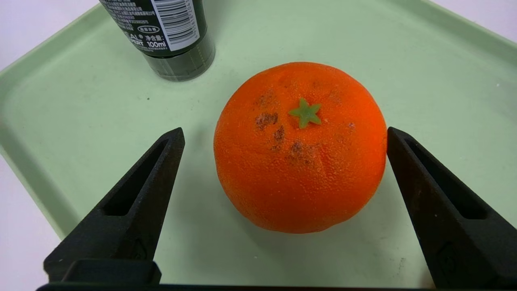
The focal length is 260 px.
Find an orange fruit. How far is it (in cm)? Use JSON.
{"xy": [300, 174], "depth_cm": 8.5}
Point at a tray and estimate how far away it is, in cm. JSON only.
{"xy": [89, 106], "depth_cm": 18.4}
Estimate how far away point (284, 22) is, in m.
0.20
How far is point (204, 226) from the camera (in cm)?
15.0
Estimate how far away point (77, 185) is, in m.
0.16
